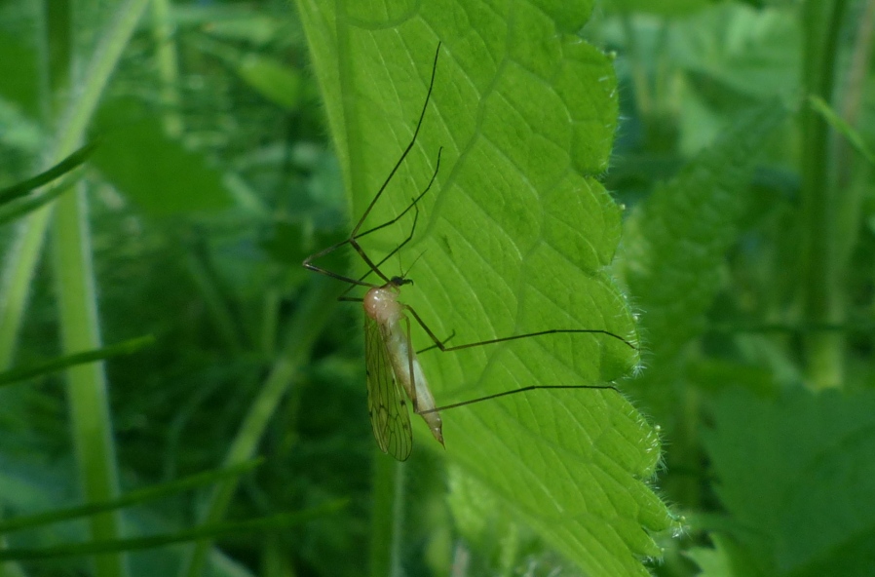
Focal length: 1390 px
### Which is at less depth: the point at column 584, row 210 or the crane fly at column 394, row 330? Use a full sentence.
Weighing the point at column 584, row 210 against the crane fly at column 394, row 330 for camera distance, the nearer is the point at column 584, row 210.

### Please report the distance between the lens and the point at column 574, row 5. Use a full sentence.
Measured from the camera, the point at column 574, row 5 is 5.8 cm away.

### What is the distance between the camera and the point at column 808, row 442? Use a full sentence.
The z-distance from the camera to the point at column 808, row 442 is 8.8 cm.

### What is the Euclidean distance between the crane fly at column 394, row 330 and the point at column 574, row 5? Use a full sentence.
The segment joining the crane fly at column 394, row 330 and the point at column 574, row 5 has a length of 3.5 cm.

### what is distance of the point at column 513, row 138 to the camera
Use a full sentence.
Looking through the camera, the point at column 513, row 138 is about 6.3 cm away.

